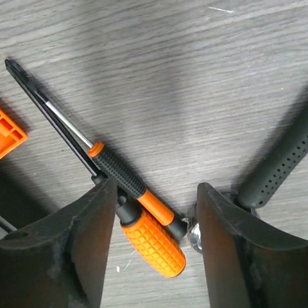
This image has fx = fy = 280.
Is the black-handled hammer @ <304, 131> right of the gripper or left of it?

right

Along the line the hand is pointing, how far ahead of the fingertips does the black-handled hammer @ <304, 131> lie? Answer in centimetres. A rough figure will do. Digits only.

3

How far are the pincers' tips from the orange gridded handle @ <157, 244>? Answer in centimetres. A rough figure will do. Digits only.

7

